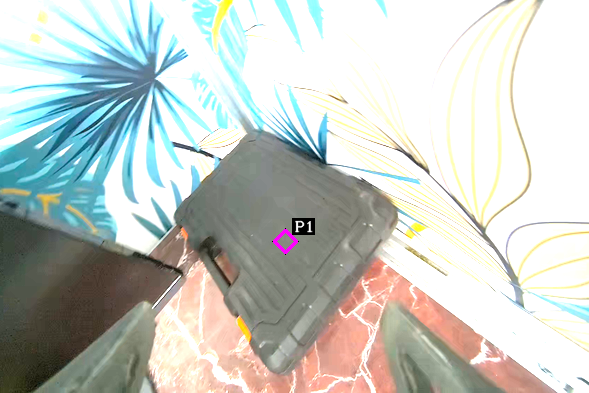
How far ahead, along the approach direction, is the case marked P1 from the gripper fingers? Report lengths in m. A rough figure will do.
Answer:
~0.23 m
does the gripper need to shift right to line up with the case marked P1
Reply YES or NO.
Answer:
YES
